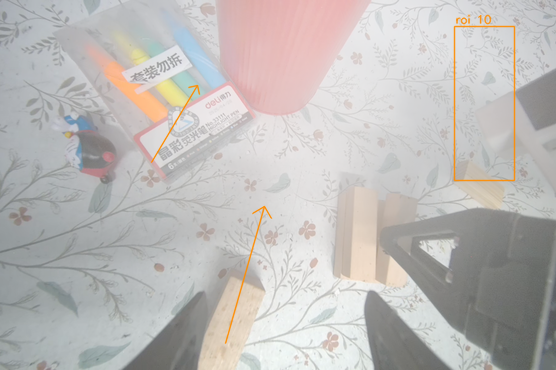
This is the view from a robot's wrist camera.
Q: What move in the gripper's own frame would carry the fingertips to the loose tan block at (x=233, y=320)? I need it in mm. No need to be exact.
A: 37 to the left; 60 down; 32 forward
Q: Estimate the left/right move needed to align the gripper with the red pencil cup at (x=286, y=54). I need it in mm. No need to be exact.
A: 3 to the right
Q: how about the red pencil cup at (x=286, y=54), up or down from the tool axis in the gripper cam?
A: up
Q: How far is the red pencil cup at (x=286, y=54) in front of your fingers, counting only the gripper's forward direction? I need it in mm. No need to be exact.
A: 99
